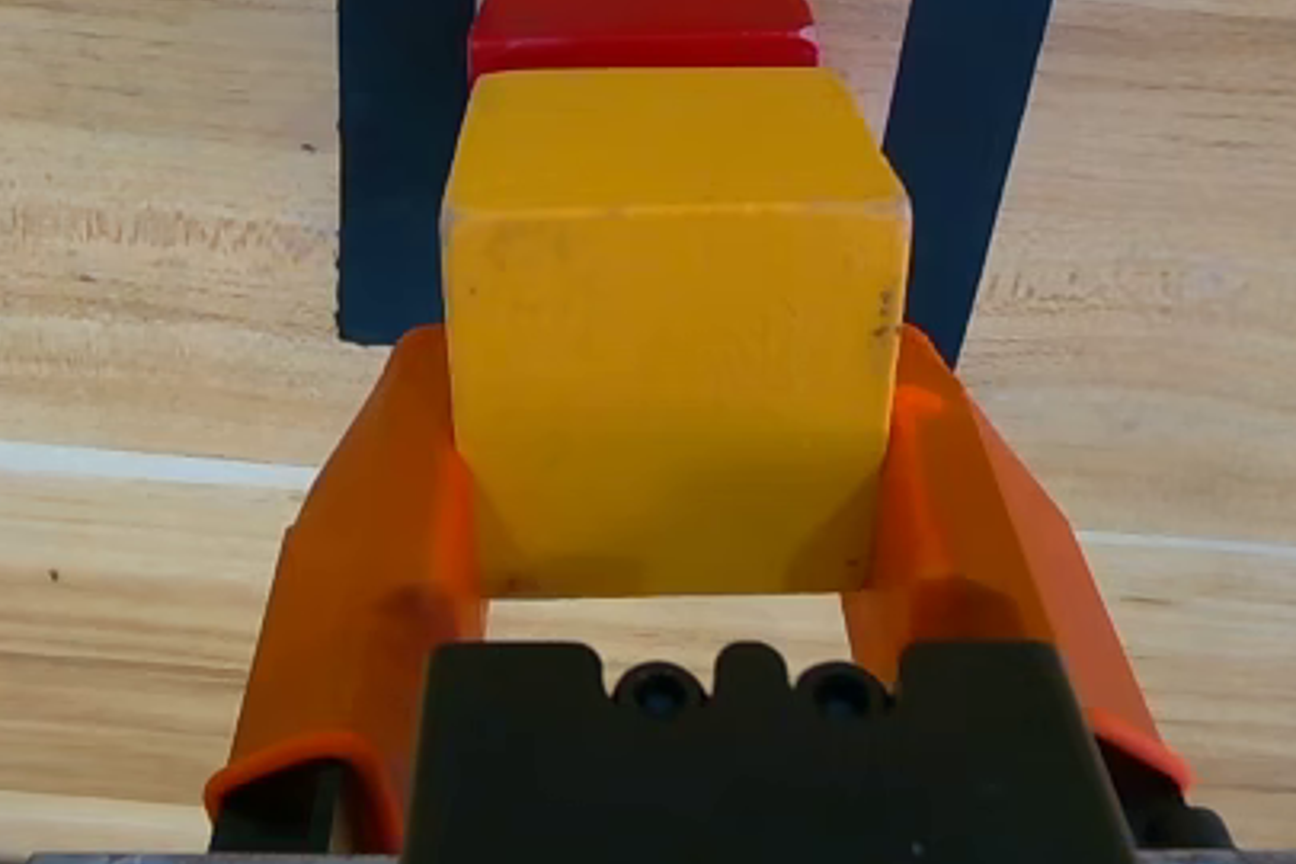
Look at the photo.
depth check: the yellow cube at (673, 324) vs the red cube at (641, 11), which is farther the red cube
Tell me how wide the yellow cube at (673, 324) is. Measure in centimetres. 3.9 centimetres
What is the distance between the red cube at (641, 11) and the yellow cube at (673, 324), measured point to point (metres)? 0.055 metres
